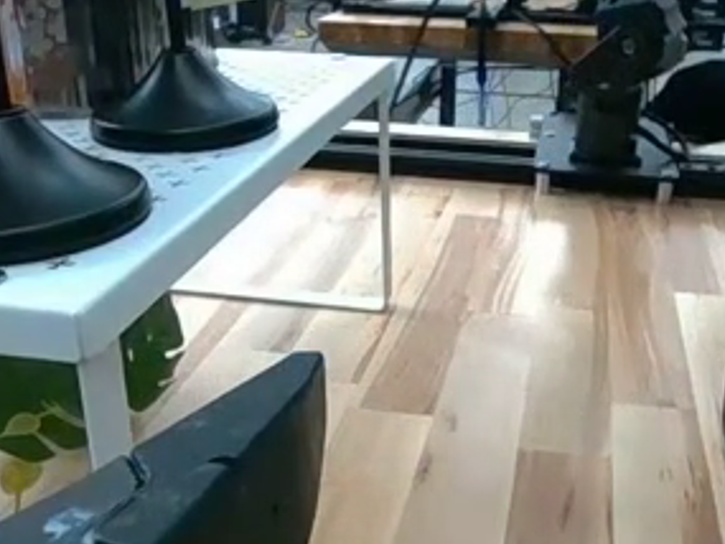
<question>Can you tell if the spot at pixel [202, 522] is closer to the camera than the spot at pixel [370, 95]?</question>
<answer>Yes</answer>
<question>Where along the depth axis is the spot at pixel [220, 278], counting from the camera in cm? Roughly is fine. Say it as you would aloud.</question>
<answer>Fifty-nine centimetres</answer>
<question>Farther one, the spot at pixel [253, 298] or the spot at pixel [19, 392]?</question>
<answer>The spot at pixel [253, 298]</answer>
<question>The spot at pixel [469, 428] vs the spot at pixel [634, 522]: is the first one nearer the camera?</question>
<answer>No</answer>
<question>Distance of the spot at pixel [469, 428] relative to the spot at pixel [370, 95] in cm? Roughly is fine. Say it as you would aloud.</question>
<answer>Eighteen centimetres</answer>
